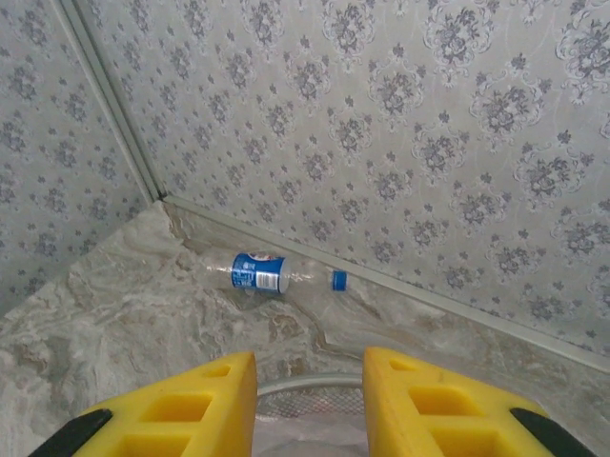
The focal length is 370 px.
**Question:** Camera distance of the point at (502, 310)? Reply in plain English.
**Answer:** The depth at the point at (502, 310) is 54cm.

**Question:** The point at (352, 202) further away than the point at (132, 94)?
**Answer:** No.

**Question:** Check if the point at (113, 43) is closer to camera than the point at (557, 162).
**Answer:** No.

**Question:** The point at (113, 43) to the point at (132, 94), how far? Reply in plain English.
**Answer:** The Euclidean distance from the point at (113, 43) to the point at (132, 94) measures 9cm.

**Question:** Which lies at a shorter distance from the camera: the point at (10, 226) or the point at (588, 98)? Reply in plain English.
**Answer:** Looking at the point at (10, 226) and the point at (588, 98), what sits nearer the lens is the point at (588, 98).

